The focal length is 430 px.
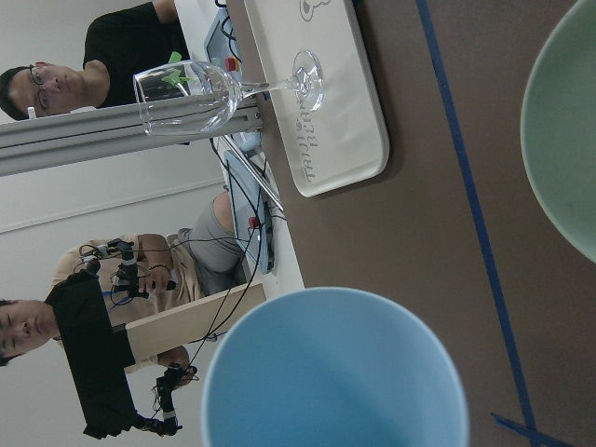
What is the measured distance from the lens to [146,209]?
246.7cm

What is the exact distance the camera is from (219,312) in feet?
4.08

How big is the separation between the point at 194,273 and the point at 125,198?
3.469ft

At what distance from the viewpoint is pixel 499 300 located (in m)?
0.35

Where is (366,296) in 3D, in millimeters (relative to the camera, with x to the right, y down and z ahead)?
(31, 32, 197)

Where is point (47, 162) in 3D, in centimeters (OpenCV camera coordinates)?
(-33.3, -8.4, 57.5)

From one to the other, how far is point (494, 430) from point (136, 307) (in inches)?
51.97

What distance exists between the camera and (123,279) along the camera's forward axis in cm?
127.8

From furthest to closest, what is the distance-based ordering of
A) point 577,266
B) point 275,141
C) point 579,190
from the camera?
point 275,141, point 577,266, point 579,190

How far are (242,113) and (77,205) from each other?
2008 mm

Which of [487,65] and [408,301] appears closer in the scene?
[487,65]

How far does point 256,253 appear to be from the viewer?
1.17m

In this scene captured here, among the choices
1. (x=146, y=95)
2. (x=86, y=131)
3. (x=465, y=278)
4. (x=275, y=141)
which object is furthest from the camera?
(x=275, y=141)

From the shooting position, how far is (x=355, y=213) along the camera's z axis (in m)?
0.51

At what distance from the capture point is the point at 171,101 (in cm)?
45.6

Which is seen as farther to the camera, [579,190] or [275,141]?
[275,141]

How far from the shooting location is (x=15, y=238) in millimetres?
2207

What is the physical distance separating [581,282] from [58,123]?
1.990ft

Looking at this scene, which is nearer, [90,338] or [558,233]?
[558,233]

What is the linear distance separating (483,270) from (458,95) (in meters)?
0.14

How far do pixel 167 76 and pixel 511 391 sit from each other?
44.1 cm

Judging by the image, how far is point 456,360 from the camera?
41.3 cm

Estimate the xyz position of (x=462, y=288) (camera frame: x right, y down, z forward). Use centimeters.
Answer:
(14.4, 5.5, 38.0)
